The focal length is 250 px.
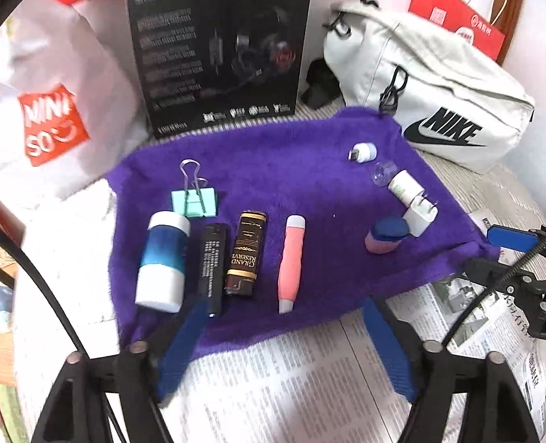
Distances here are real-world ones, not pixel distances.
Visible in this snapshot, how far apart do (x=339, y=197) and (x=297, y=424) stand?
0.697ft

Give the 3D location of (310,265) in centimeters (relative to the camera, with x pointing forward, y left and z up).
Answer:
(20.1, -3.2, -3.7)

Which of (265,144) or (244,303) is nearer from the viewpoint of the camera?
(244,303)

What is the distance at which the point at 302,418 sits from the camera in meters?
0.132

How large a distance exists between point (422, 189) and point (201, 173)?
23.9 cm

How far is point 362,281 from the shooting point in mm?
193

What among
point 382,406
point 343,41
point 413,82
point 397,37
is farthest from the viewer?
point 343,41

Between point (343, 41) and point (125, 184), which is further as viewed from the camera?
point (343, 41)

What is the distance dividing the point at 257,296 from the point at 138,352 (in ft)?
0.404

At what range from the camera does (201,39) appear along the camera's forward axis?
215 millimetres

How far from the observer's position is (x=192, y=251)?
20.1 centimetres

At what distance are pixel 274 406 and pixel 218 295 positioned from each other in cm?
9.4

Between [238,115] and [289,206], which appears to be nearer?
[289,206]

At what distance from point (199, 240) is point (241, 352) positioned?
10.1 centimetres

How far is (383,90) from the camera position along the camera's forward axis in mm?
258

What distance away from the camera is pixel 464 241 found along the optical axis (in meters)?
0.188

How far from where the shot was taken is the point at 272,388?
14.6 cm

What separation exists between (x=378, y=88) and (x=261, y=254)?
252mm

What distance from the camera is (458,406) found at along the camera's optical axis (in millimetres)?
118

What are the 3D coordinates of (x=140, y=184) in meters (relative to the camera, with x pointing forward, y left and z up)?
(0.223, 0.136, 0.039)

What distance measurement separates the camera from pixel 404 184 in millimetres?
230

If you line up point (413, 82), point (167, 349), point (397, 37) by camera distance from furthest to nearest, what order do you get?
point (413, 82)
point (397, 37)
point (167, 349)

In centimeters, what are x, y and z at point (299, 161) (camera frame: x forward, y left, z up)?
(27.5, -3.0, 6.9)
